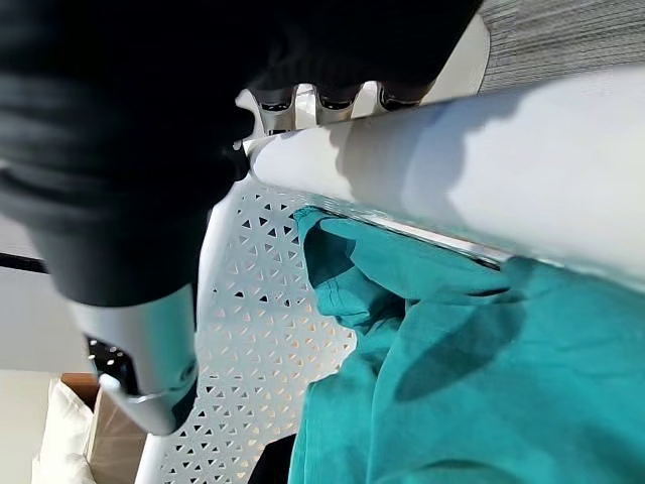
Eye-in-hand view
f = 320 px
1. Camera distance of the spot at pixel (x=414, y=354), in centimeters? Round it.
Close to 13 centimeters.
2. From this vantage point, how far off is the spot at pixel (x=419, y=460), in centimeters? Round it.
The camera is 10 centimeters from the spot at pixel (x=419, y=460).
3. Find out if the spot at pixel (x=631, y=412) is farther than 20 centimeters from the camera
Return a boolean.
False
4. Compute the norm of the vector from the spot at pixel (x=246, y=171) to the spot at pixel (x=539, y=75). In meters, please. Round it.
roughly 0.60 meters
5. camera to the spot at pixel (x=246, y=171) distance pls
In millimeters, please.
The spot at pixel (x=246, y=171) sits about 150 millimeters away.
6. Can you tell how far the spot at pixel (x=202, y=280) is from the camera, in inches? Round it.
Roughly 7 inches.
